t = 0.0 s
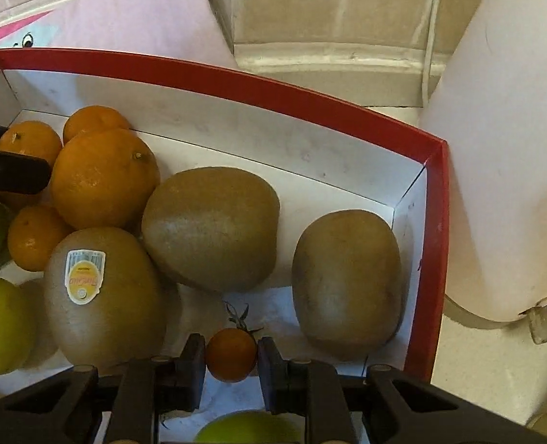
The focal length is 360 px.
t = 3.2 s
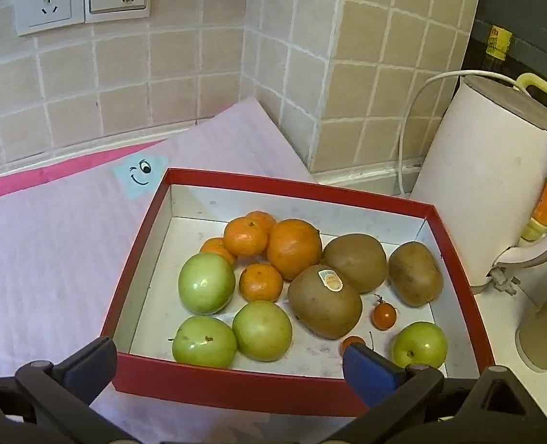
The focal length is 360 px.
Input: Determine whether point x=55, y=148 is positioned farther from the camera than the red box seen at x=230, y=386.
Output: yes
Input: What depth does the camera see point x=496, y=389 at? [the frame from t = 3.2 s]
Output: Along the camera's viewing axis, point x=496, y=389 is 7.3 centimeters out.
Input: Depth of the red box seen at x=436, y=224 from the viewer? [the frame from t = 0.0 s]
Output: The red box seen at x=436, y=224 lies at roughly 15.3 centimeters from the camera.
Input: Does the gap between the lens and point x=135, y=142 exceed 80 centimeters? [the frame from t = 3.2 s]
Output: no
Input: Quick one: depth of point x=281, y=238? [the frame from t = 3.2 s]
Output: Point x=281, y=238 is at a depth of 33.8 centimeters.
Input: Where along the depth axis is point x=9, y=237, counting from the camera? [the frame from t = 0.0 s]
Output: The estimated depth of point x=9, y=237 from the camera is 16.0 centimeters.
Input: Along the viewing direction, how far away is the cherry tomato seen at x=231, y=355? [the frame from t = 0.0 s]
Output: Along the camera's viewing axis, the cherry tomato seen at x=231, y=355 is 13.6 centimeters out.
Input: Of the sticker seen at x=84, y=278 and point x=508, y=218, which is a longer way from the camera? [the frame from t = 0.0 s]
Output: Of the sticker seen at x=84, y=278 and point x=508, y=218, the one farther from the camera is point x=508, y=218.
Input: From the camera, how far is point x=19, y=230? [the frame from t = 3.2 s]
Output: Point x=19, y=230 lies at roughly 35.2 centimeters from the camera.
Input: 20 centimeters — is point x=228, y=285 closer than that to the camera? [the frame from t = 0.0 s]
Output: yes
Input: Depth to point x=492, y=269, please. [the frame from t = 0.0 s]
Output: The distance between the camera and point x=492, y=269 comes out to 17.5 centimeters.
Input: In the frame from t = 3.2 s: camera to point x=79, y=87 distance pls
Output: From the lens, point x=79, y=87 is about 41.4 centimeters away.
